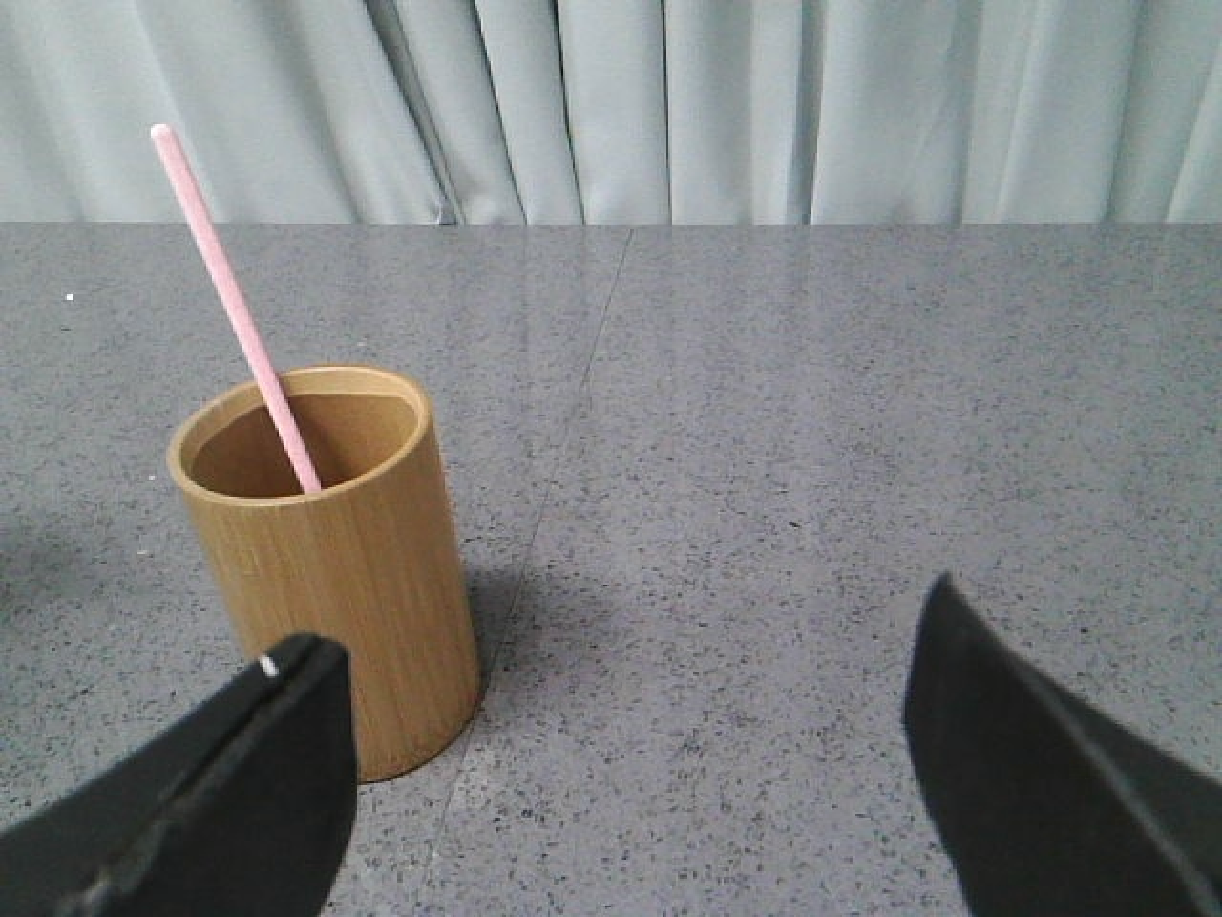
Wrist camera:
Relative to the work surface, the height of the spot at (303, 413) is 0.12 m.
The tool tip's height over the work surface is 0.20 m.
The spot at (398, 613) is 0.07 m above the work surface.
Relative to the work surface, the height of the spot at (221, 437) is 0.12 m.
